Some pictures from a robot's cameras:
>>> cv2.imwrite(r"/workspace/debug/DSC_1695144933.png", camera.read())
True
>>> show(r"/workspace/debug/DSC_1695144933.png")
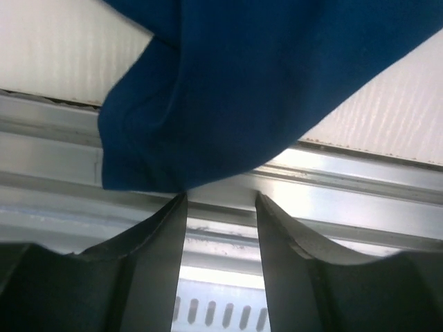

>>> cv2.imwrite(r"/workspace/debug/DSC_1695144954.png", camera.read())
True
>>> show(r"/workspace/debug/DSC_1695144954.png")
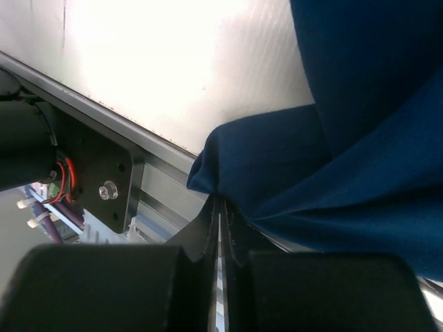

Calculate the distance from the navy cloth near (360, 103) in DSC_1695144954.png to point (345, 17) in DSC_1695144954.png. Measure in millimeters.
Approx. 28 mm
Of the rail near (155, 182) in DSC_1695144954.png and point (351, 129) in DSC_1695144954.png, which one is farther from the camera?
The rail near (155, 182) in DSC_1695144954.png
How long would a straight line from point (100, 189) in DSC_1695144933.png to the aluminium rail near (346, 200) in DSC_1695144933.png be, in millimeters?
Approx. 135 mm
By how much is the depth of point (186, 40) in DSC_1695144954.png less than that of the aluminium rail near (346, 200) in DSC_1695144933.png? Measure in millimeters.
26 mm
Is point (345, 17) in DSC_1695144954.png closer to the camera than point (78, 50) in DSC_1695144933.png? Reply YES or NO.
YES
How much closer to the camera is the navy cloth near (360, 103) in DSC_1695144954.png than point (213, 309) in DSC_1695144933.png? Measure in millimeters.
70 mm
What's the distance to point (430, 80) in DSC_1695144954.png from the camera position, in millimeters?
Approx. 80 mm
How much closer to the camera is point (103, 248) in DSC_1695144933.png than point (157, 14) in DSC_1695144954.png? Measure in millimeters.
53 mm
